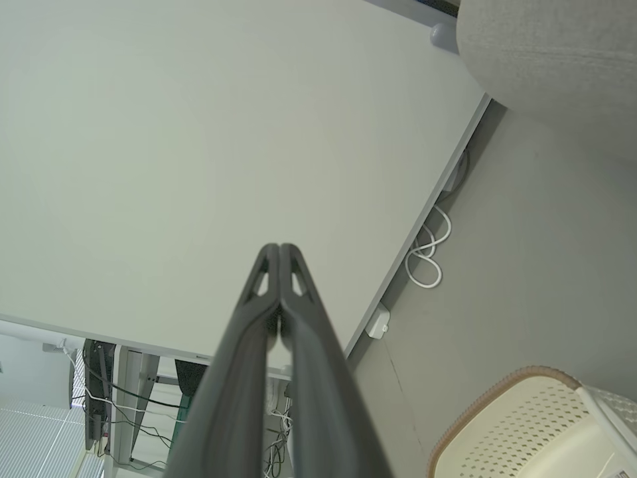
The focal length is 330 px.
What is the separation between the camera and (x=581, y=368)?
19.15 inches

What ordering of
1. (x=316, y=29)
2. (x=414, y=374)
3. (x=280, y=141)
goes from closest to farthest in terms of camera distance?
1. (x=316, y=29)
2. (x=280, y=141)
3. (x=414, y=374)

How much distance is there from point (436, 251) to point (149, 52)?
0.776m

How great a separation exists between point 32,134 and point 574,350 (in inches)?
40.77

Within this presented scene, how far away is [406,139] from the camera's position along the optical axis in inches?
28.54

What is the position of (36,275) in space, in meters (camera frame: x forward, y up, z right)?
(0.743, -0.096, -0.726)

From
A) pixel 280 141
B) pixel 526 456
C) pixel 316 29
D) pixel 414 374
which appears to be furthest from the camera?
pixel 414 374

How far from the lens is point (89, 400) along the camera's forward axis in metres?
1.130

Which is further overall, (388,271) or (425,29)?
(388,271)

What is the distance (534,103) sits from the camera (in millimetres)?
309

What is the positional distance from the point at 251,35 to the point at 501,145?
22.31 inches

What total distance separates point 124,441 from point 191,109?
4.924 ft

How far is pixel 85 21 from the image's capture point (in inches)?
20.32

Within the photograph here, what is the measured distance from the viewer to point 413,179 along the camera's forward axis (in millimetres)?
774

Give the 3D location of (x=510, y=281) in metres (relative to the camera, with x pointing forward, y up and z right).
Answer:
(0.638, -0.079, 0.353)

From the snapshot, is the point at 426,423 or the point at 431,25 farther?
the point at 426,423

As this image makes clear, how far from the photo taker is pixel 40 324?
0.811 m

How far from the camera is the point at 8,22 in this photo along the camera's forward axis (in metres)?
0.491

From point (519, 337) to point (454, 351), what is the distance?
158 mm

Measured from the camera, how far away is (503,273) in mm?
655

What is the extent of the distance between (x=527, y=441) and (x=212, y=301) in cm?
71.4

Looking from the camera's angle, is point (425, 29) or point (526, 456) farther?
point (425, 29)

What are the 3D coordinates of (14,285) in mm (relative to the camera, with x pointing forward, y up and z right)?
(746, -124, -795)
